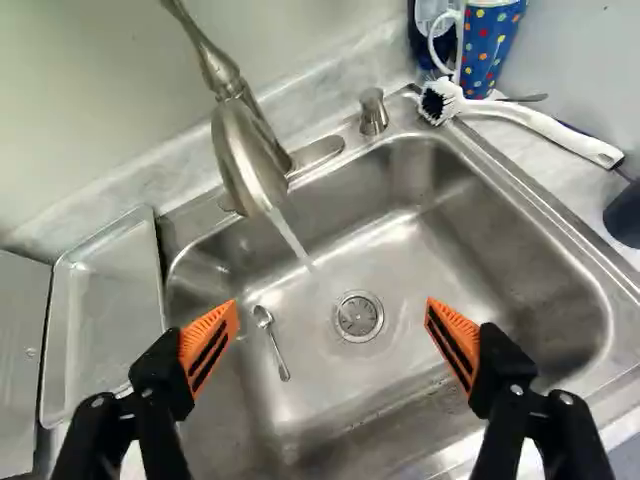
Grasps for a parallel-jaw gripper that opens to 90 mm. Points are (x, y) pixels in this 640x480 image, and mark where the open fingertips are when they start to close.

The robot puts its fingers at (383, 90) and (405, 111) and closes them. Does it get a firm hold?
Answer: No

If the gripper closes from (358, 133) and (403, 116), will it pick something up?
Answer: No

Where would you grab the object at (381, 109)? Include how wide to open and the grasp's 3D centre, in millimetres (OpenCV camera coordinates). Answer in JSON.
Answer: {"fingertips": [[355, 115], [391, 108]], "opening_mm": 62, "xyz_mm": [77, -244, 421]}

